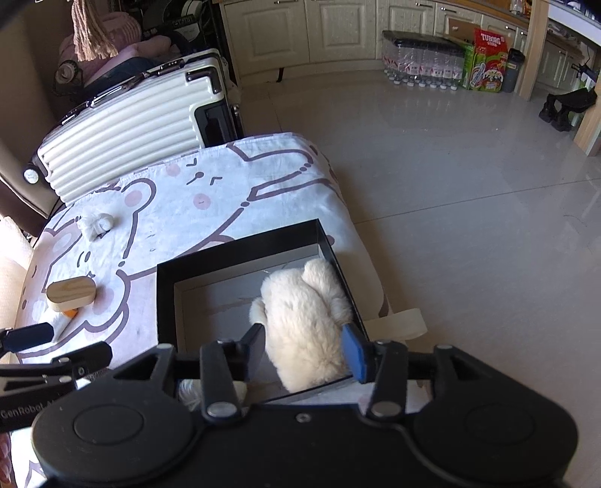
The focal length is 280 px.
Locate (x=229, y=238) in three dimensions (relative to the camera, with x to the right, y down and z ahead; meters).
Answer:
(-0.112, -0.033, 0.396)

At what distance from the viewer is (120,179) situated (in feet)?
1.655

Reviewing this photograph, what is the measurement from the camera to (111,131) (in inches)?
16.68

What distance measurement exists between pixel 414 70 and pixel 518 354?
119.8 cm

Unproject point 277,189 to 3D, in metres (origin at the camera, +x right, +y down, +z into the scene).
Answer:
(-0.048, -0.116, 0.443)

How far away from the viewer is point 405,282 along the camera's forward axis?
0.530 meters

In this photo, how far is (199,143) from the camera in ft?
1.722

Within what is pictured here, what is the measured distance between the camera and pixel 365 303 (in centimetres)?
33.5

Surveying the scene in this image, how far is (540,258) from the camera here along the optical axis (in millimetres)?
529

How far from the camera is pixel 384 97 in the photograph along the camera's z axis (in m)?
0.993

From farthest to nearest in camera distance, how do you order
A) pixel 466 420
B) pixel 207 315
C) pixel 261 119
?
pixel 261 119
pixel 207 315
pixel 466 420

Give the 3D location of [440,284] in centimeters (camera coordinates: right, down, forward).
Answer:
(27.2, 4.8, 52.1)

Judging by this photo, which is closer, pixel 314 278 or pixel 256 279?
pixel 314 278

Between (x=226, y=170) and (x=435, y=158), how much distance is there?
0.618 metres

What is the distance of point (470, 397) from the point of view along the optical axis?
2.13 inches

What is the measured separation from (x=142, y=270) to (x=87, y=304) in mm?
116

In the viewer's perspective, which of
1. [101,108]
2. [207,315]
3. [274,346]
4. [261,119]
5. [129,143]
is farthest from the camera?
[261,119]

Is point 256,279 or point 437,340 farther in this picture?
point 437,340

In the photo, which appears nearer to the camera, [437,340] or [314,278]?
[314,278]

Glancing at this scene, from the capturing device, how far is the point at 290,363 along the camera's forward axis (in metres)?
0.236

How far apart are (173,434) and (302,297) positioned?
215 mm

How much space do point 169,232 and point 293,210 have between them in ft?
0.670

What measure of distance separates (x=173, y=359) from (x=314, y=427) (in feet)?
0.179
